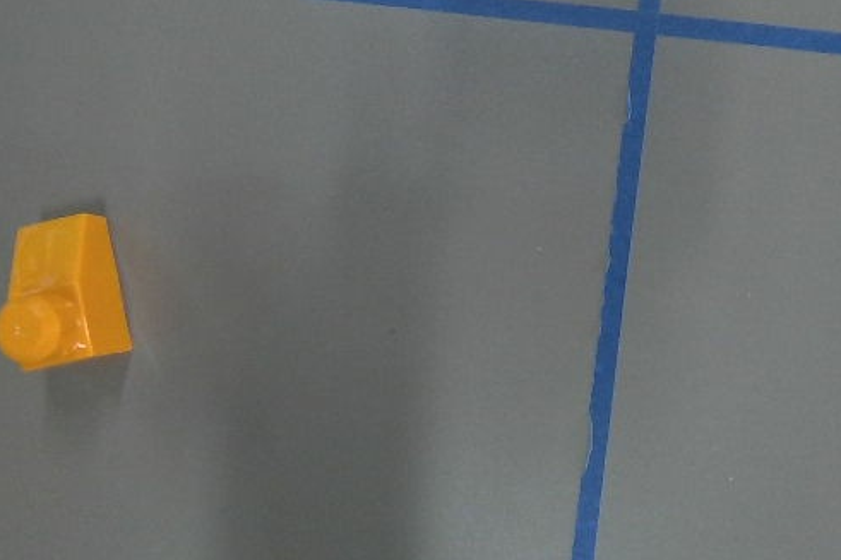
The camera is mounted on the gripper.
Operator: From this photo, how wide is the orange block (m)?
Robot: 0.049 m.
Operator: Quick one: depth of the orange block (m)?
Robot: 0.317 m.
